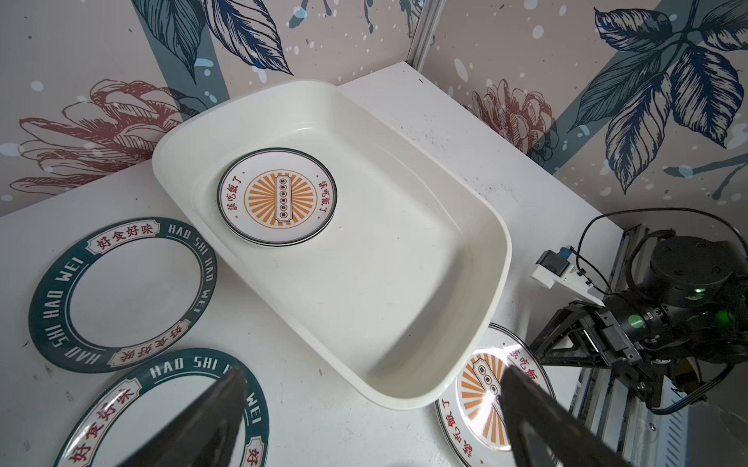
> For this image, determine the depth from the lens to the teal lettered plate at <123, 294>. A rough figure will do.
32 cm
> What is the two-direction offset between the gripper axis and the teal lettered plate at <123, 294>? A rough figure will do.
Left: 30 cm, down: 12 cm
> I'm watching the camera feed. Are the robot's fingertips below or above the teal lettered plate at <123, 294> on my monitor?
Below
